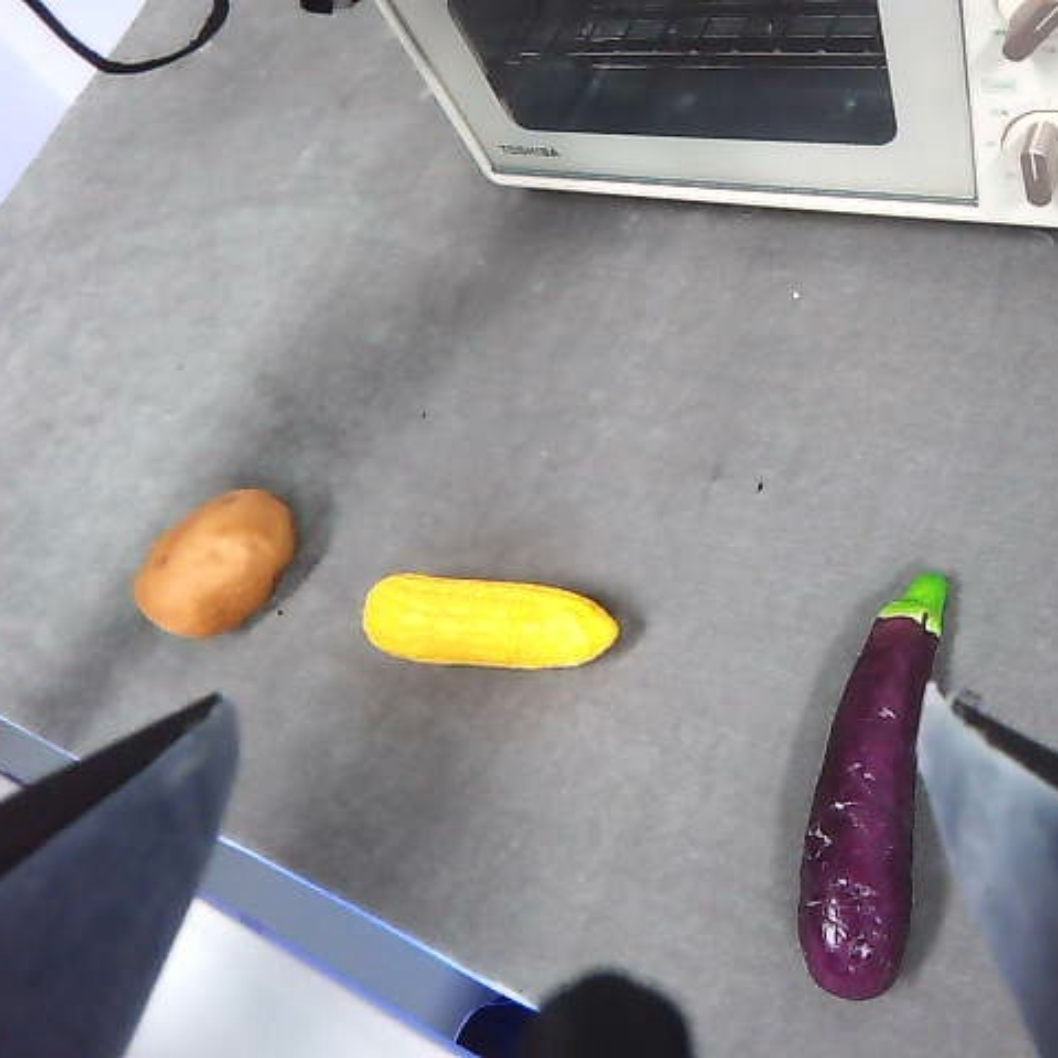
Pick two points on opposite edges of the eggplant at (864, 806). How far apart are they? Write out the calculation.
Actual span ≈ 15.1 cm
Endpoints: (843, 996), (888, 604)
Span in the image = √((888 - 843)² + (996 - 604)²) = 395 px
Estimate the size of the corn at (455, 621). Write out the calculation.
Actual span ≈ 12.6 cm
Endpoints: (363, 613), (616, 635)
Span in the image = √((616 - 363)² + (635 - 613)²) = 254 px
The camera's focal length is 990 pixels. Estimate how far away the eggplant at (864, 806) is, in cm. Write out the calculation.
Depth = focal length · actual span / span in the image = 990 · 15.1 / 395 = 37.8 cm
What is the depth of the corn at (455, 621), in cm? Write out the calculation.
Depth = focal length · actual span / span in the image = 990 · 12.6 / 254 = 49.1 cm
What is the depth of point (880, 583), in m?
0.443
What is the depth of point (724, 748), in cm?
43.8
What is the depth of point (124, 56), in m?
0.910
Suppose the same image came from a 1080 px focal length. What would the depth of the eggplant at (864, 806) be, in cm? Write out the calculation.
Depth = focal length · actual span / span in the image = 1080 · 15.1 / 395 = 41.3 cm
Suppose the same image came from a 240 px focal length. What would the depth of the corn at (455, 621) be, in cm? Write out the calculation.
Depth = focal length · actual span / span in the image = 240 · 12.6 / 254 = 11.9 cm
